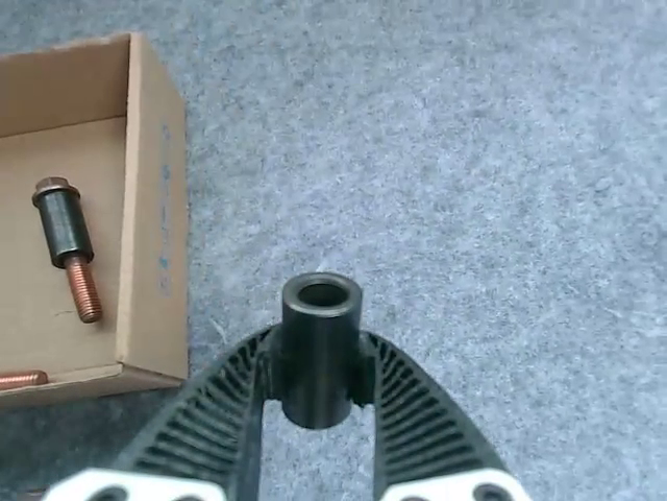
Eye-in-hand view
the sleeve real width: 0.021 m
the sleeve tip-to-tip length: 0.039 m
